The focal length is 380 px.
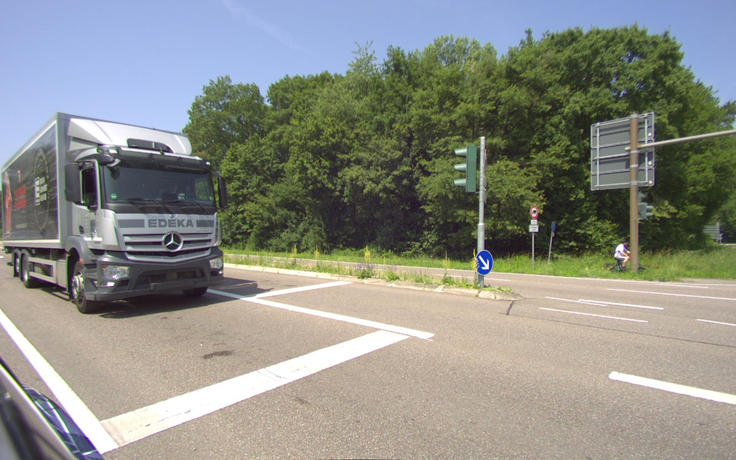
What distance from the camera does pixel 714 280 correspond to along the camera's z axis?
15.6m

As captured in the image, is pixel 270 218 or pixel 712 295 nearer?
pixel 712 295

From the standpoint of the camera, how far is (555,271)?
649 inches

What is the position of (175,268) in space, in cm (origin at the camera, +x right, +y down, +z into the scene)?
(-375, 77, 768)

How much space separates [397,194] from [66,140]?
24.0m

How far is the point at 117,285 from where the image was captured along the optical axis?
6904mm

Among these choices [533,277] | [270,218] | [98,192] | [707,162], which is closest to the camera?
[98,192]

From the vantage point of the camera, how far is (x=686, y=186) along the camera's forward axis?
26202mm

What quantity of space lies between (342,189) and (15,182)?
866 inches

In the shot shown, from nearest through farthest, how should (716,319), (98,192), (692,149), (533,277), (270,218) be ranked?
(716,319), (98,192), (533,277), (692,149), (270,218)

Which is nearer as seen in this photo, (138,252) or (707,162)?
(138,252)

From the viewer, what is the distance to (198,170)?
8362mm

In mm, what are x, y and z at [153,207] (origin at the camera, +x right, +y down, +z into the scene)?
(-4031, -405, 7395)

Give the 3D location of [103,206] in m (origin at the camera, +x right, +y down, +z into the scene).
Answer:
(-4.69, -0.40, 6.93)

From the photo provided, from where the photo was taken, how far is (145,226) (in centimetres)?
726

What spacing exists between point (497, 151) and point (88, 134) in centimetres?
2259

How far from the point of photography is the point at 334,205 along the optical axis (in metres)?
34.1

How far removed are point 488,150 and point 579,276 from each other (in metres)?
13.1

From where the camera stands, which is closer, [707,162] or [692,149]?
[707,162]

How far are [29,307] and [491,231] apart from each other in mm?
21570

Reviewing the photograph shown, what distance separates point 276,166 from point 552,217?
31537mm

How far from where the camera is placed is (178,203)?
7.78 meters

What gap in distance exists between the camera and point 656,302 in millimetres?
8844
